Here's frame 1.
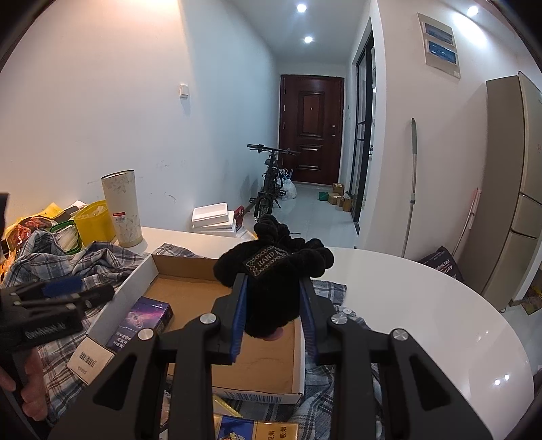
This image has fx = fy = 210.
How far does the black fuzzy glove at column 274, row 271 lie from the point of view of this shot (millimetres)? Estimated at 112mm.
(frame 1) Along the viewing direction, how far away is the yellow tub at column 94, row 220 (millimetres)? Maybe 354mm.
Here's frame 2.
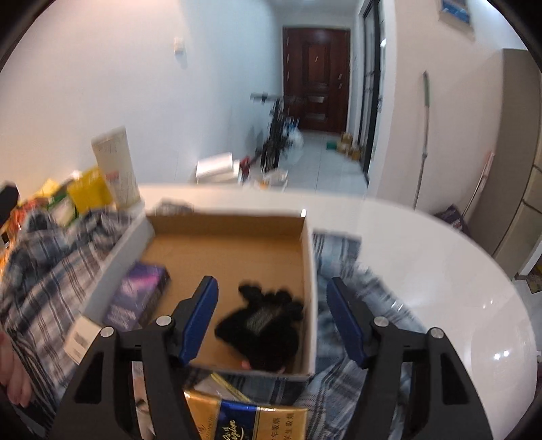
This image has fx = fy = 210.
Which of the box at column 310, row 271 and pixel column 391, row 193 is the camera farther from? I think pixel column 391, row 193.
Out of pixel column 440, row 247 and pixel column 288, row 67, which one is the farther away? Pixel column 288, row 67, by depth.
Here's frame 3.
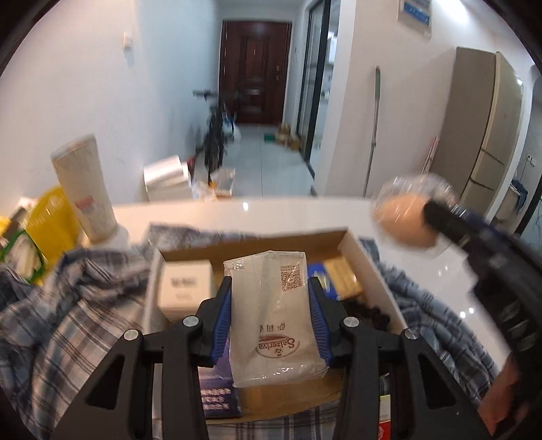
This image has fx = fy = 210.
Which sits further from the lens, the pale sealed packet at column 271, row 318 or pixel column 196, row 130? Pixel column 196, row 130 sits farther back.
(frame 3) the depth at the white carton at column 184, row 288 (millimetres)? I'd estimate 179mm.
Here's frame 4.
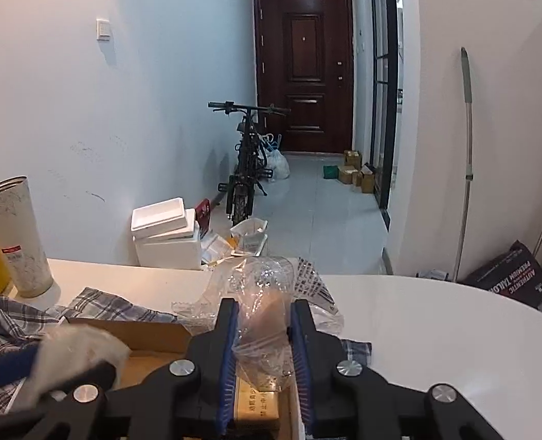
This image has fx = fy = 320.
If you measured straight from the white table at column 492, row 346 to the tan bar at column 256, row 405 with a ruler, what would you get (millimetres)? approx 279mm
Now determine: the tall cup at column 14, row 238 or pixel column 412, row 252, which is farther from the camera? That would be pixel column 412, row 252.
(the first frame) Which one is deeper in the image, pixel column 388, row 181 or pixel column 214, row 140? Pixel column 214, row 140 is farther.
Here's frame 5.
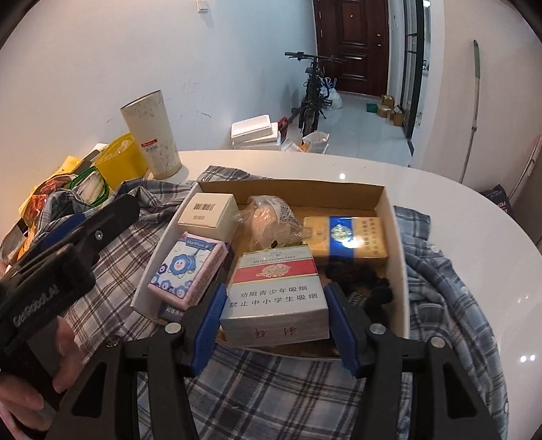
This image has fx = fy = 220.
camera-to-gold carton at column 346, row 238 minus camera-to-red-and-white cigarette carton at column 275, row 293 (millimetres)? It's 94mm deeper.
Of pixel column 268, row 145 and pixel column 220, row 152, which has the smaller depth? Should be pixel column 220, row 152.
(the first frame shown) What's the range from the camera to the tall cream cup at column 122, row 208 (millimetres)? Roughly 366mm.
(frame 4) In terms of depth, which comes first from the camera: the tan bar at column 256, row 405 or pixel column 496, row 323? The tan bar at column 256, row 405, it seems.
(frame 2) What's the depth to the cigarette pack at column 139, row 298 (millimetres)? It's roughly 186mm from the lens.
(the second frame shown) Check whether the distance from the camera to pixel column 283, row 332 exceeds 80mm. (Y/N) Y
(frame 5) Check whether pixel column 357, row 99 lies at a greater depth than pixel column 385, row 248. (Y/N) Y
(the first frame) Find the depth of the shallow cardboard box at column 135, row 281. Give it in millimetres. Roughly 257mm.
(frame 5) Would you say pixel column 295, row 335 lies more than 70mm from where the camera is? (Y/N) Y
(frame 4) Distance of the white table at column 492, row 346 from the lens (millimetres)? Estimated at 280mm.
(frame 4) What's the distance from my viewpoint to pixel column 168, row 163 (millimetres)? 1745mm.
